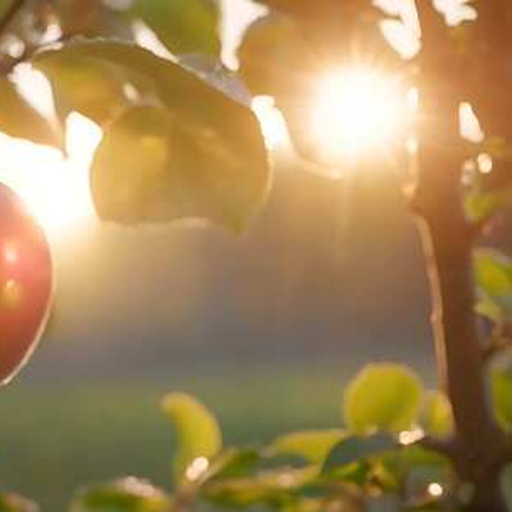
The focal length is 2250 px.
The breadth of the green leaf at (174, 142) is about 2.2 inches.
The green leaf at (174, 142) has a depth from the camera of 28.8 inches.
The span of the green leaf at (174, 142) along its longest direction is 3.1 inches.
